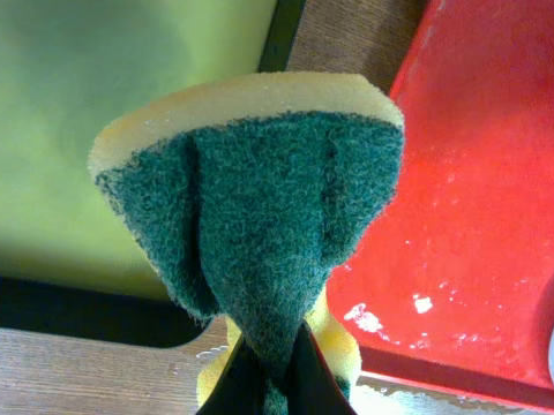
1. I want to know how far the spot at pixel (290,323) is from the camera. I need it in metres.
I'd estimate 0.074 metres.
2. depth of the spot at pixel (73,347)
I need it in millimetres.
About 237 millimetres.
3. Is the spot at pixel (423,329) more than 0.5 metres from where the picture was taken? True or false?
false
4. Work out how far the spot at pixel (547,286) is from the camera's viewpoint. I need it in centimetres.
I'd estimate 29.8 centimetres.
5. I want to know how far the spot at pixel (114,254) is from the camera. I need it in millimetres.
Its depth is about 219 millimetres.
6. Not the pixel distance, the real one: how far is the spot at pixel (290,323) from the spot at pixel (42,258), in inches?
Just about 7.6 inches.
